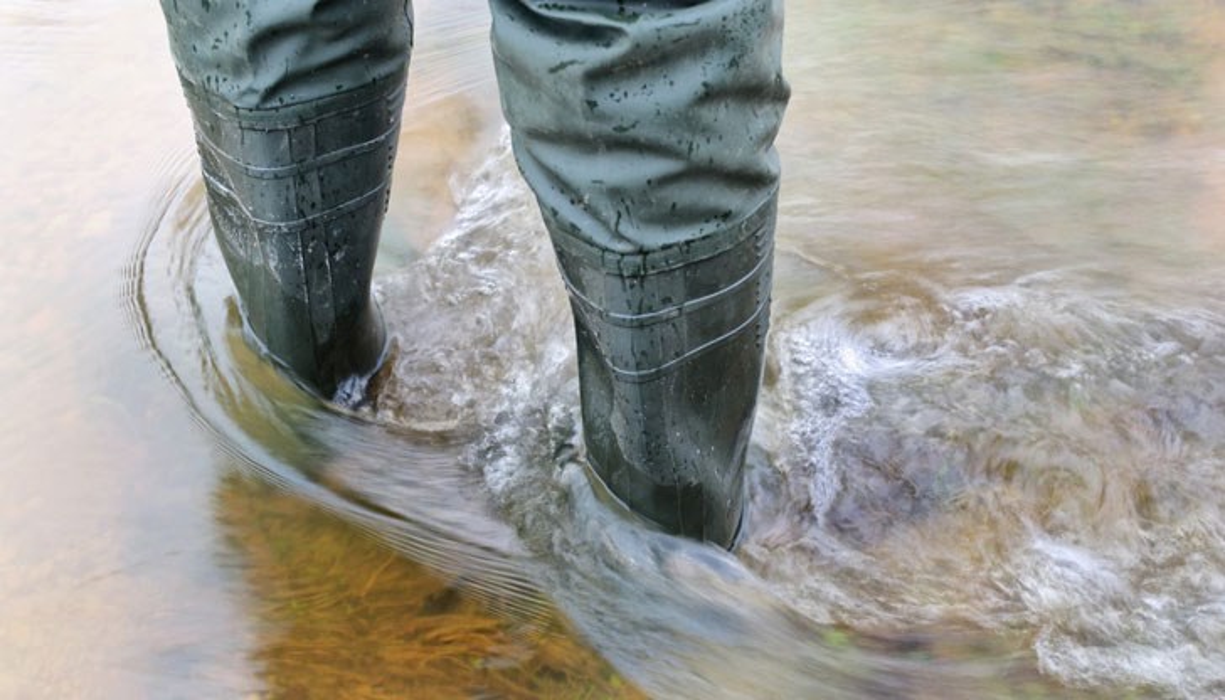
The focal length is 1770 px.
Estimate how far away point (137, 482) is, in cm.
169.5
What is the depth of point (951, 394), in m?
1.861
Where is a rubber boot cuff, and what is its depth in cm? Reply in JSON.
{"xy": [673, 371], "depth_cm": 146.6}
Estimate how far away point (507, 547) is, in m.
1.621
